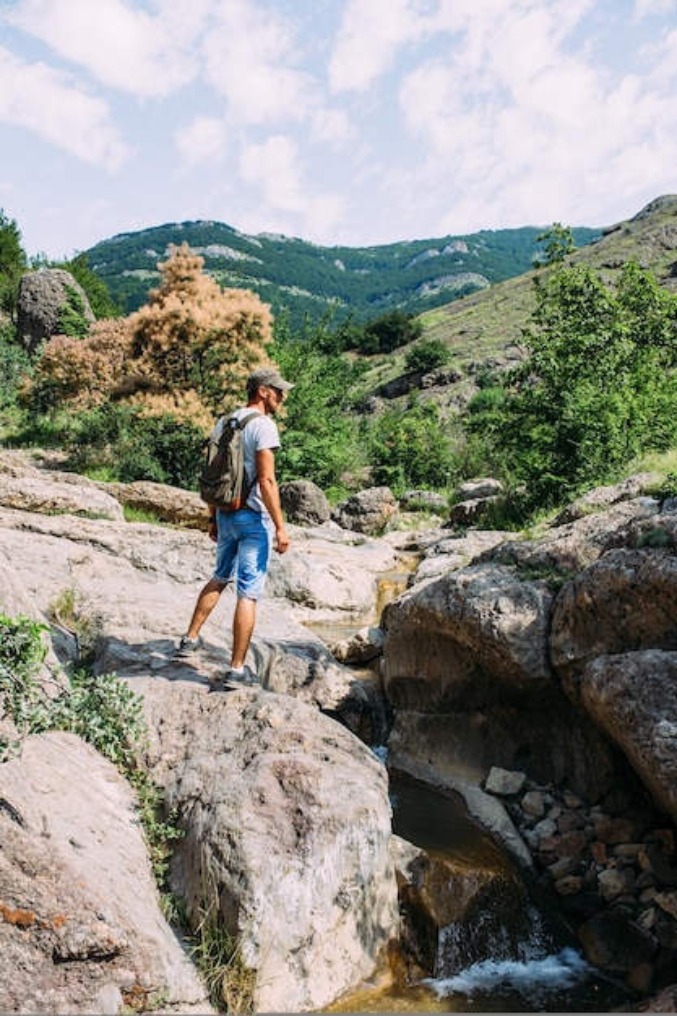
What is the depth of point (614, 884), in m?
5.180
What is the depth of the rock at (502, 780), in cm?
634.4
